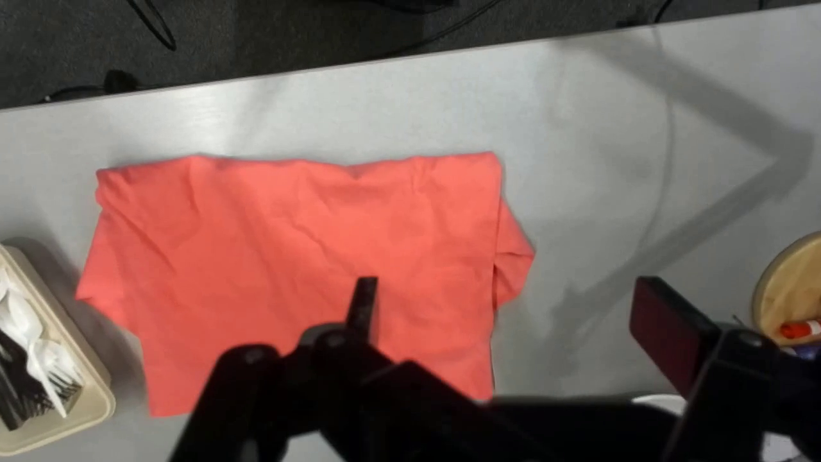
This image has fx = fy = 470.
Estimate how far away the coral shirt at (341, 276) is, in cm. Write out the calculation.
Real size ≈ 48.2 cm
Edges: (76, 291), (529, 267)
Size in the image = sqrt((529 - 76)^2 + (291 - 267)^2) = 454 px
Distance = focal length * real size / size in the image = 470 * 48.2 / 454 = 49.9 cm
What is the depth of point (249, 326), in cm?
52.2
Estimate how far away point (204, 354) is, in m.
0.540
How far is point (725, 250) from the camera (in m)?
0.535
